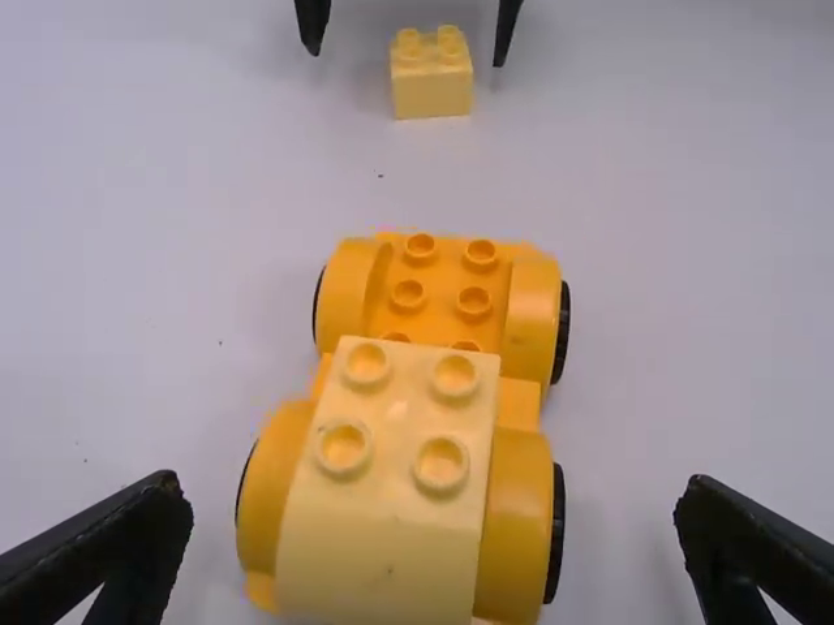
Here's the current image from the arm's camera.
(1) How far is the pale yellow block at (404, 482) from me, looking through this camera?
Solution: 8.2 centimeters.
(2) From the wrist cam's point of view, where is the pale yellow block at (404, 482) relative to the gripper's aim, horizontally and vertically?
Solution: Left by 0.4 centimeters, up by 1.3 centimeters.
